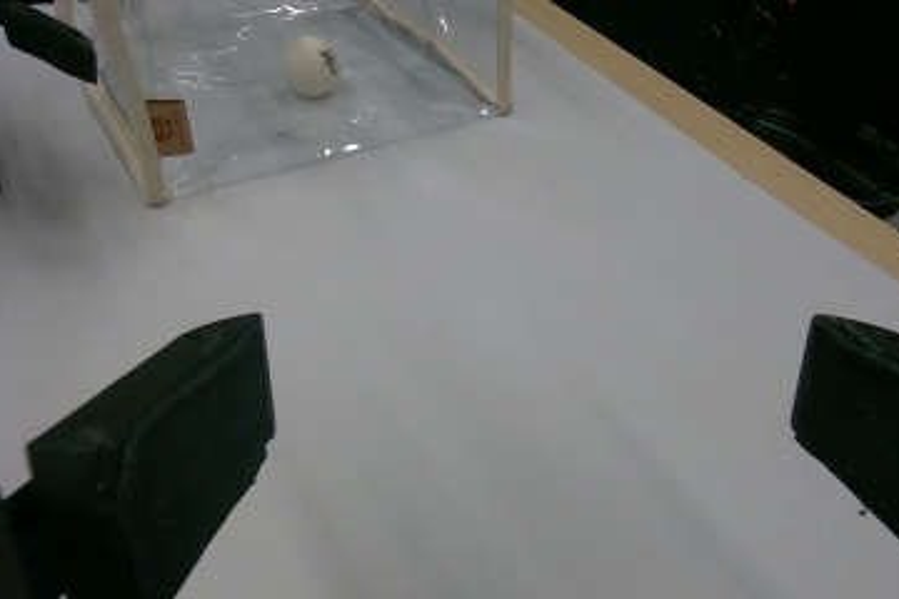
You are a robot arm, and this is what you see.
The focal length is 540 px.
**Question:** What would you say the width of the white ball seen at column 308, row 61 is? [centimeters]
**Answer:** 3.8 centimeters.

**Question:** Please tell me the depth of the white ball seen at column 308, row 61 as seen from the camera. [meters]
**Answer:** 0.374 meters.

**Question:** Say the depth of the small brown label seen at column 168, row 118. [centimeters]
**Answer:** 27.4 centimeters.

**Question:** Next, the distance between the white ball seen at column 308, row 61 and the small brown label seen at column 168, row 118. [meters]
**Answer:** 0.129 meters.

